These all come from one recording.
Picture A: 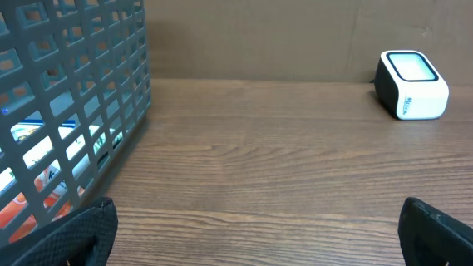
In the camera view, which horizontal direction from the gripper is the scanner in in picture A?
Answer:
Right.
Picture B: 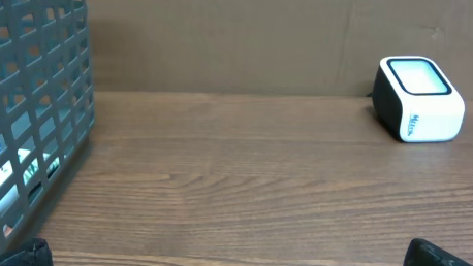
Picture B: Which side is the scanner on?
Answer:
Right.
